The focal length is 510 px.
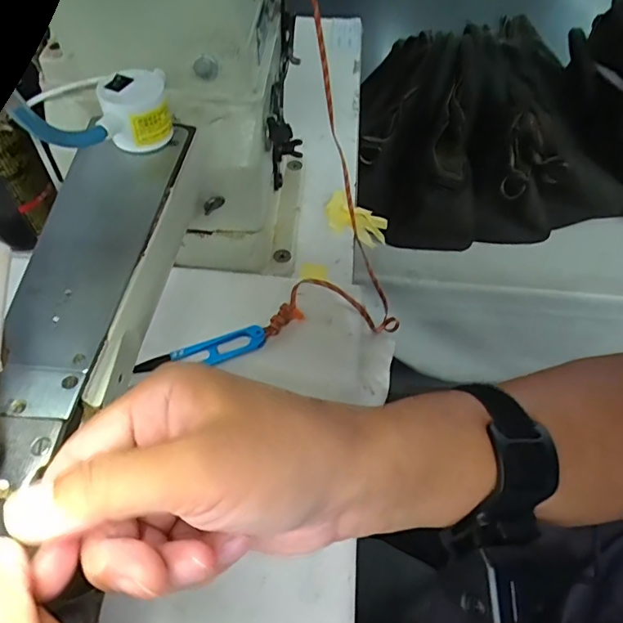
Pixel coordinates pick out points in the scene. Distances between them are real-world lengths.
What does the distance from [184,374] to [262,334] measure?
0.170 meters

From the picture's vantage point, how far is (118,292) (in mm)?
239

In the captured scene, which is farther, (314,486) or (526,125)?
(526,125)

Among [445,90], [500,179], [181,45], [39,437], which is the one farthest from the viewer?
[500,179]

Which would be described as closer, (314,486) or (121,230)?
(314,486)

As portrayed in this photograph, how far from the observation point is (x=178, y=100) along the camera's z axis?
31.8cm

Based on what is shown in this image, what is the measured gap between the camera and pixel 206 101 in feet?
1.044

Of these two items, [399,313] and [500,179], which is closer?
[500,179]

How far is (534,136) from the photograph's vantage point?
1.896ft

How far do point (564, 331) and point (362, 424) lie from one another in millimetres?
658

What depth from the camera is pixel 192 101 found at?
0.319 m

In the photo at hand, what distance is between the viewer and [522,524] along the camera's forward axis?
0.781 ft

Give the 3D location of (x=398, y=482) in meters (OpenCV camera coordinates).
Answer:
(0.035, 0.069, 0.203)

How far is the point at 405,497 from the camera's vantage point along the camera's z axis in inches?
8.29

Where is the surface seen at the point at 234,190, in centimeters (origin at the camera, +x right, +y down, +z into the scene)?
(-5.3, -8.3, 35.0)

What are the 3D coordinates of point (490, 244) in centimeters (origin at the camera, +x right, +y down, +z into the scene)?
(25.7, -9.6, 72.9)

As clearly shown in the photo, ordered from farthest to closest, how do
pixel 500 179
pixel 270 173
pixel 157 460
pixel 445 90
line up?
pixel 500 179 > pixel 445 90 > pixel 270 173 > pixel 157 460

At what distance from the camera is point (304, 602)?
0.924ft

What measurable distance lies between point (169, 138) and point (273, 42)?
12.3 centimetres

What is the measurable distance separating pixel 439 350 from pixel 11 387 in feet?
2.300

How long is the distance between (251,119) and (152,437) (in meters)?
0.216

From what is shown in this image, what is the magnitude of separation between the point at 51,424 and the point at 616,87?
74.0 centimetres

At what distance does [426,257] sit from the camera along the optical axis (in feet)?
2.385
